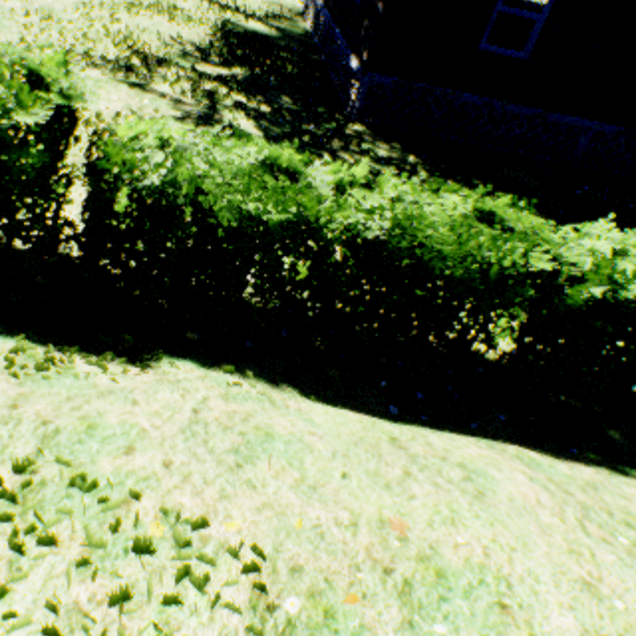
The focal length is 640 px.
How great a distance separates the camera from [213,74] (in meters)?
13.4

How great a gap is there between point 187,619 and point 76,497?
3.08ft

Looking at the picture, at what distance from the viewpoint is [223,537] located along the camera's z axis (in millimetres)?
3396

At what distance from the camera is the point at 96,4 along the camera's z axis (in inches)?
614

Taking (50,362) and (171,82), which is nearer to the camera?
(50,362)

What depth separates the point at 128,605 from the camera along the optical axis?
2.91 m

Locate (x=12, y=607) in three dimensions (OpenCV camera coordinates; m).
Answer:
(-1.36, 1.27, 2.78)

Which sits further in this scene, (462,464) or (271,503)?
(462,464)

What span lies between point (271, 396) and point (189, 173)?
208 cm

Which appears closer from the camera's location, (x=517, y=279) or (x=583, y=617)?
(x=583, y=617)

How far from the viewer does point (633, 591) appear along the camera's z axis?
3.90 meters

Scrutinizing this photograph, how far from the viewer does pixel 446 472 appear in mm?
4582

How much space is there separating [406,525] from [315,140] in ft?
30.0

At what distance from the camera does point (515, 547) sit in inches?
155

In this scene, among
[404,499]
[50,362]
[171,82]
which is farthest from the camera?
[171,82]

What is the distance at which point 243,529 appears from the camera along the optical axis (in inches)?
137

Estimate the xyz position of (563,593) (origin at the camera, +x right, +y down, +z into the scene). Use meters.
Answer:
(1.25, 1.43, 3.70)

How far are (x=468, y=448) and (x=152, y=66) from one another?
10.8 metres

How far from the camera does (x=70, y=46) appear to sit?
12.4m

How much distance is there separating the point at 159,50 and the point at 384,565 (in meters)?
13.2

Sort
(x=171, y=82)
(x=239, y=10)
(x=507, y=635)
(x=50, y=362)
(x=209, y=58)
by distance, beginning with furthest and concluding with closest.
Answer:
1. (x=239, y=10)
2. (x=209, y=58)
3. (x=171, y=82)
4. (x=50, y=362)
5. (x=507, y=635)

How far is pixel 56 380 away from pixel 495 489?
3153 millimetres

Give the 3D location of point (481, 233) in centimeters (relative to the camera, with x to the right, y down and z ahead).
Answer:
(147, -81, 606)
